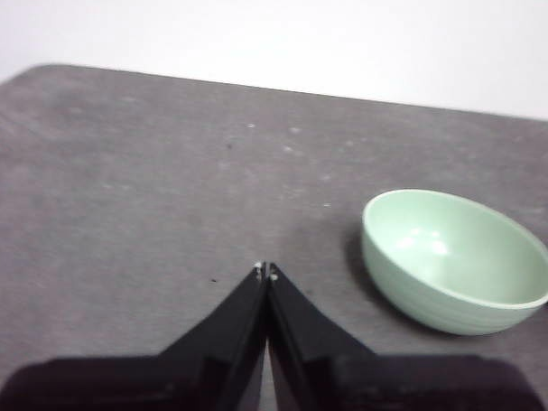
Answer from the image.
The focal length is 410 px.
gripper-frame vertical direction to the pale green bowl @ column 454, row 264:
down
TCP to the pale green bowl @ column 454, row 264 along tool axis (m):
0.200
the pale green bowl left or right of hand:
right
